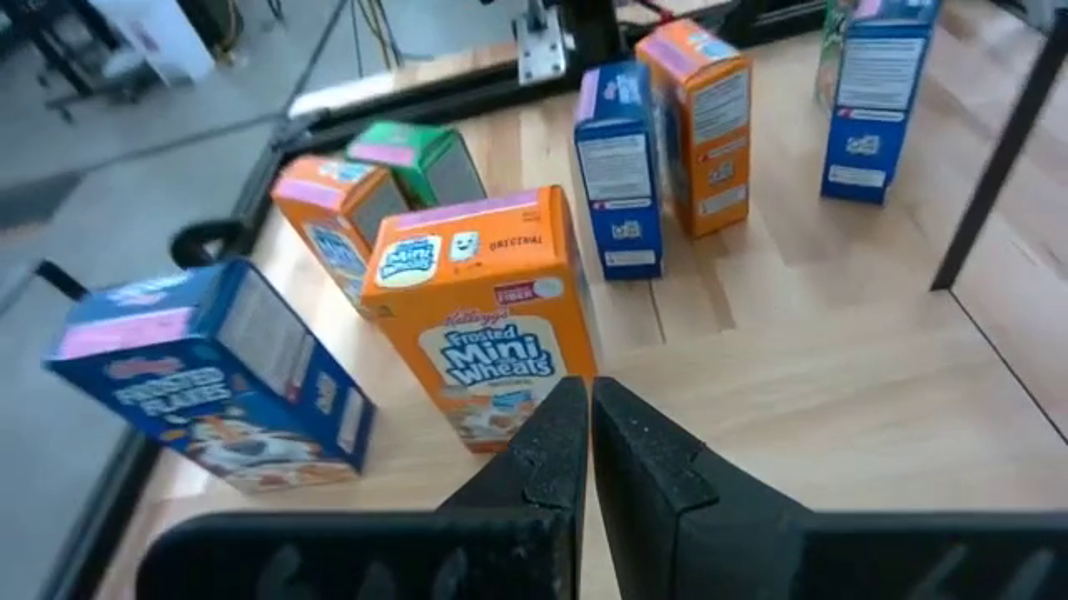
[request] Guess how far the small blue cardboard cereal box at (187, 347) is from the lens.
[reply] Maybe 194 millimeters.
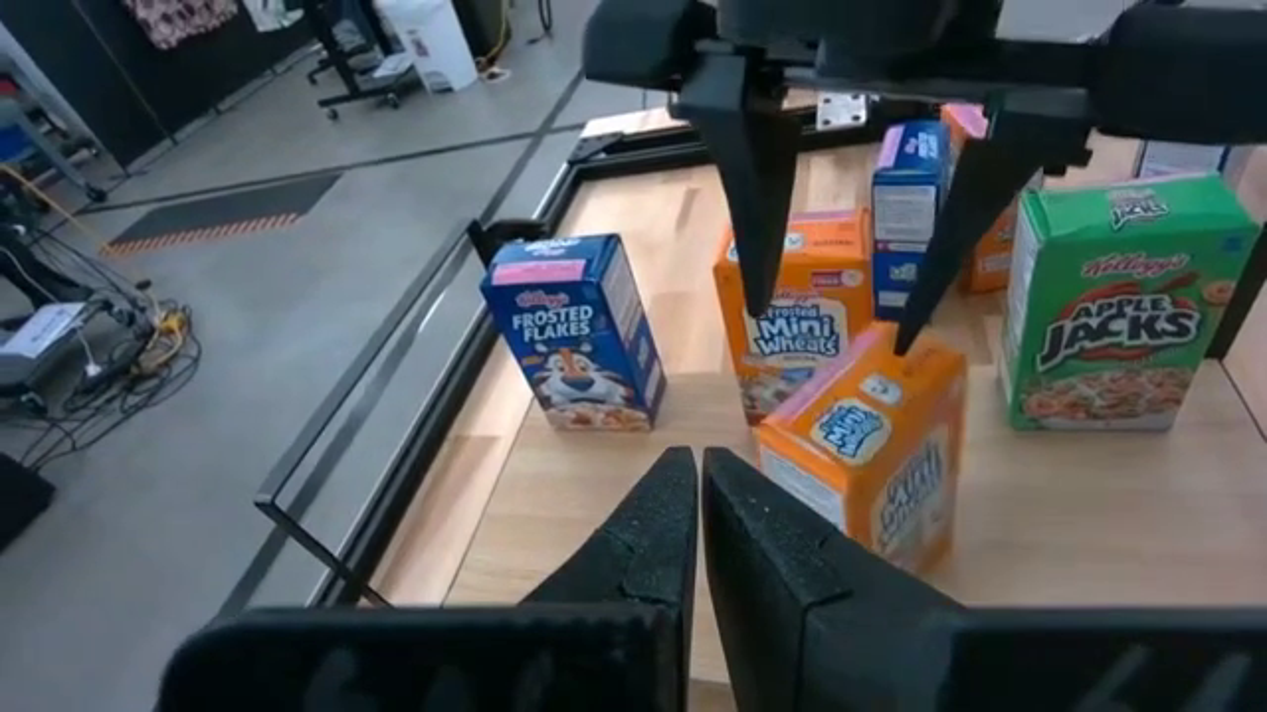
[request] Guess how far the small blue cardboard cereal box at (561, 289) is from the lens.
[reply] Maybe 334 millimeters.
